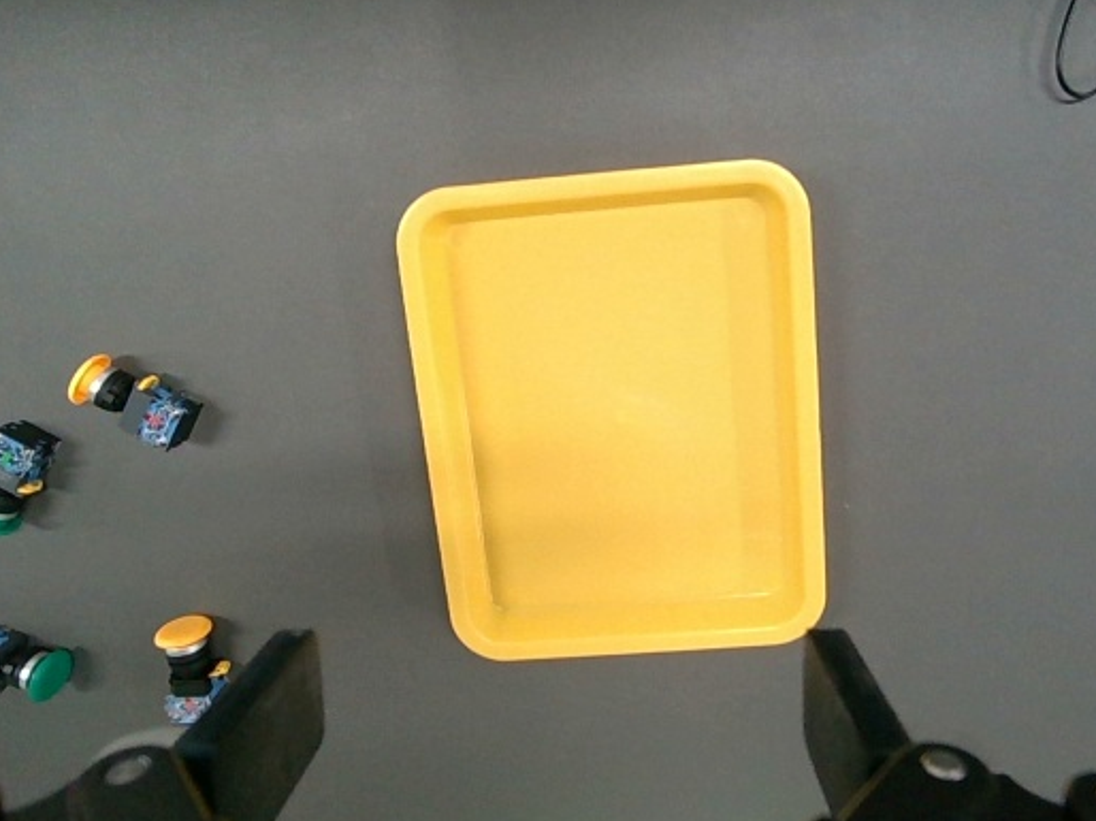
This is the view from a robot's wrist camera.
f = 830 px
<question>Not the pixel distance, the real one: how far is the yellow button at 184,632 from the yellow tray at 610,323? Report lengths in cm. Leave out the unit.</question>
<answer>39.6</answer>
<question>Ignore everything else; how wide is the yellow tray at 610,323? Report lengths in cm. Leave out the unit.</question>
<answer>26.6</answer>
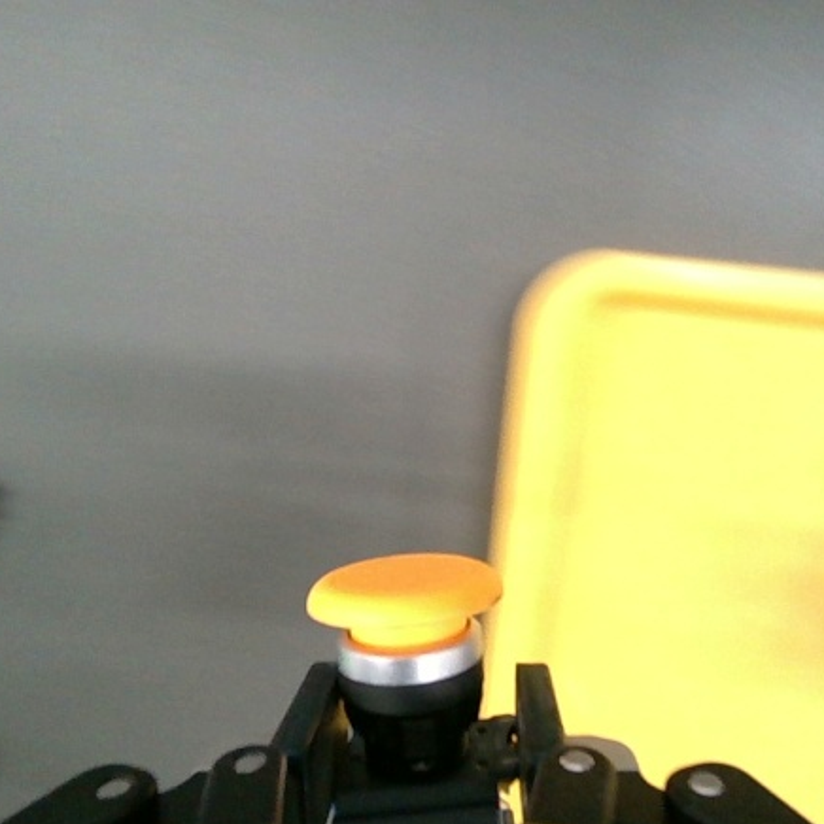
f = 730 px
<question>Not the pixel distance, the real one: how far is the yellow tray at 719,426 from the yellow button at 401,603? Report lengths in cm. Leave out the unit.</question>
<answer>24.9</answer>
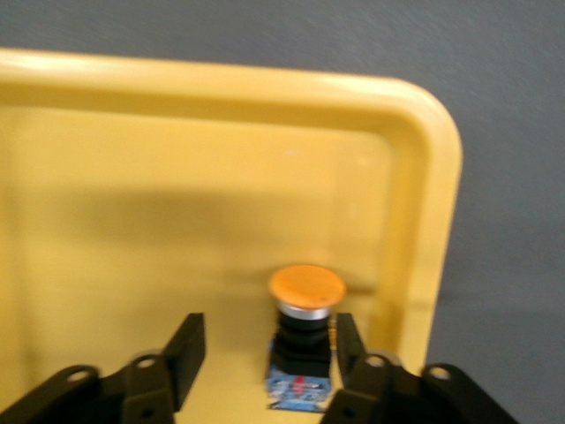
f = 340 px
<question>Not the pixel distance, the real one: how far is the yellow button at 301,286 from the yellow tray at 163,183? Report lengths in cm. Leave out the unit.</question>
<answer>9.6</answer>
